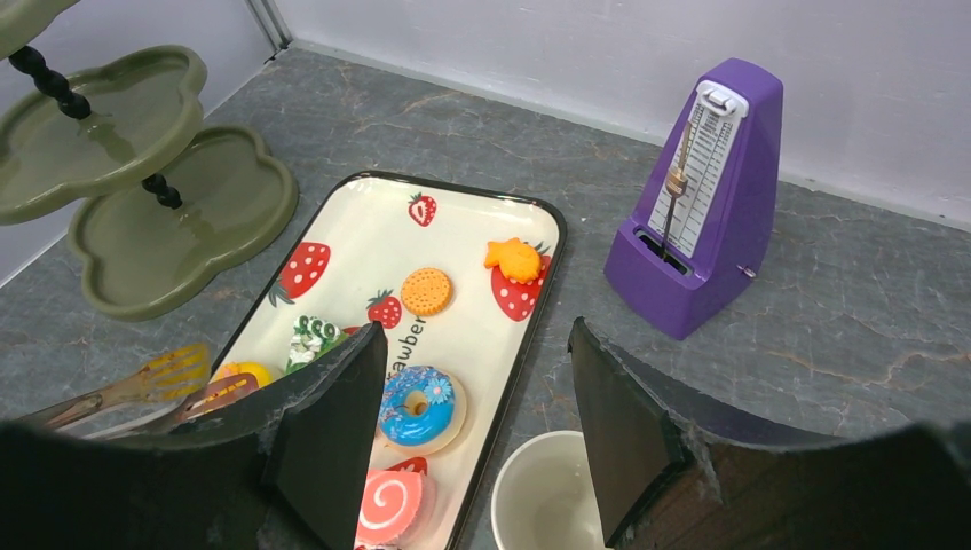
How far is the orange fish pastry at (511, 254) from where the fingertips are (millimetres)? Digits only.
Answer: 306
If the gripper were to line up with the white strawberry-print tray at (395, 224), would it shift left or right?
Answer: left
From where this photo was taken, how far away is the white strawberry-print tray (millimetres)? Digits only.
Answer: 518
